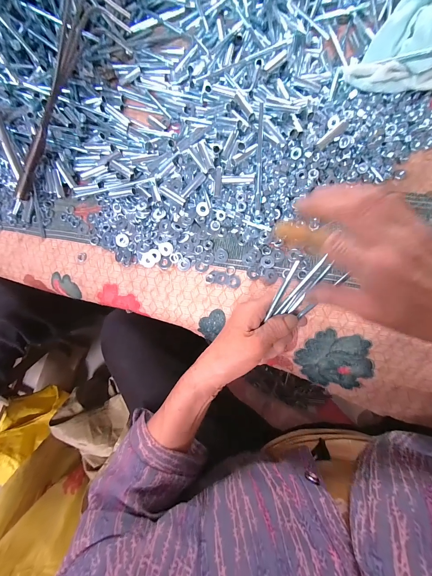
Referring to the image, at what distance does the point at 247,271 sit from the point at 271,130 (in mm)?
188

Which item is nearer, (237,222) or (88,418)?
(237,222)

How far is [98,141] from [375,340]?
49.5 centimetres

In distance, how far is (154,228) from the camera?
0.348 m

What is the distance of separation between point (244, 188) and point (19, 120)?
0.385 m

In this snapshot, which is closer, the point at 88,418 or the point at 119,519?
the point at 119,519

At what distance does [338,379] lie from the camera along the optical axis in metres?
0.317

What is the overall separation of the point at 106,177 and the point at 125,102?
14.6 centimetres

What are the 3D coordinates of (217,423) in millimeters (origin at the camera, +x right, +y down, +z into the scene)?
(3, 229, 406)

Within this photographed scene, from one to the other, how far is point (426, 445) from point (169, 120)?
1.898 feet

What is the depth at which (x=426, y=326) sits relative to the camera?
0.578ft

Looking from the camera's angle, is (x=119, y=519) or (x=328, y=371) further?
(x=328, y=371)

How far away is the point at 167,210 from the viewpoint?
348 mm

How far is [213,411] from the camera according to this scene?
1.351 feet

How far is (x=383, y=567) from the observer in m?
0.163

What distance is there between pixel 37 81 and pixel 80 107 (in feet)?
0.220

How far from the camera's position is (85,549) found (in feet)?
0.725

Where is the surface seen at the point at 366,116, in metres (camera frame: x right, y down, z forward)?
(0.196, -0.224, 0.311)

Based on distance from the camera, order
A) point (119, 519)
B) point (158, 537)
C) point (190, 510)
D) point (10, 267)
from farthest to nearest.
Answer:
1. point (10, 267)
2. point (190, 510)
3. point (119, 519)
4. point (158, 537)

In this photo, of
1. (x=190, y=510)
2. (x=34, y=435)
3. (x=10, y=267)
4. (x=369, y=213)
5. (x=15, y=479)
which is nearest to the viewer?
(x=369, y=213)

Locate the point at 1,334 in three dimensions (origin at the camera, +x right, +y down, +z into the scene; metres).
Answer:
(-0.363, 0.079, 0.405)

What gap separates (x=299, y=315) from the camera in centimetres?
26.7

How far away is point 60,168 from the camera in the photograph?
1.269 feet
